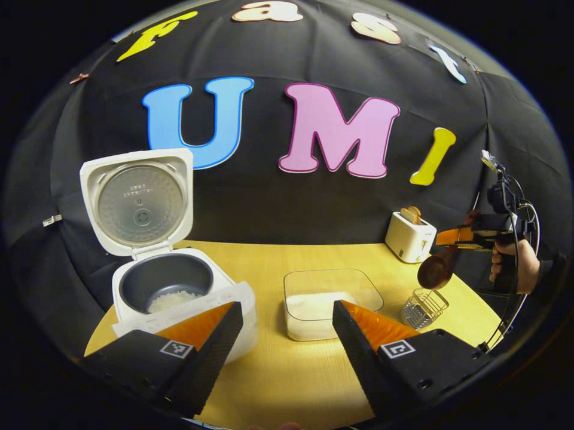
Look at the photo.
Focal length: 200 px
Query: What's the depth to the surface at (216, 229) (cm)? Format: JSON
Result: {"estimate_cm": 67.6}
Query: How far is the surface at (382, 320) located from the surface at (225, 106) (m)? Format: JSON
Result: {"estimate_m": 0.570}
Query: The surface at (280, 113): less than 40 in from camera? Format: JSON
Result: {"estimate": true}
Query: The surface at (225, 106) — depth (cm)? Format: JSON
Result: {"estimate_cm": 41.9}
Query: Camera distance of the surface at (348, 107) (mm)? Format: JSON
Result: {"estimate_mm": 447}
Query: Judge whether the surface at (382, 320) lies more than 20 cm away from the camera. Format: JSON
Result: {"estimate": false}
